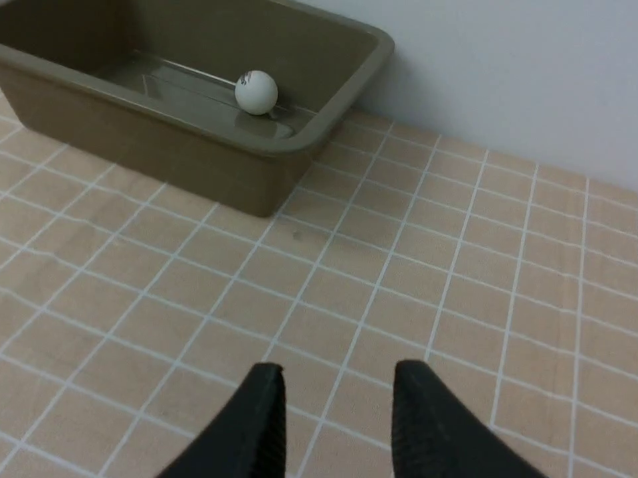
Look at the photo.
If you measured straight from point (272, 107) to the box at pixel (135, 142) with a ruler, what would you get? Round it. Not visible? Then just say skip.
17 cm
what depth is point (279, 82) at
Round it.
60 cm
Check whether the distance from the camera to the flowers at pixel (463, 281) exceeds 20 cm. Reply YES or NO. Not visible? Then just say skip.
skip
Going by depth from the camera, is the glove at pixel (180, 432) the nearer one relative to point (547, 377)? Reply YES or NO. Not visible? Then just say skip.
skip
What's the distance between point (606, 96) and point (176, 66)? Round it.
41 cm
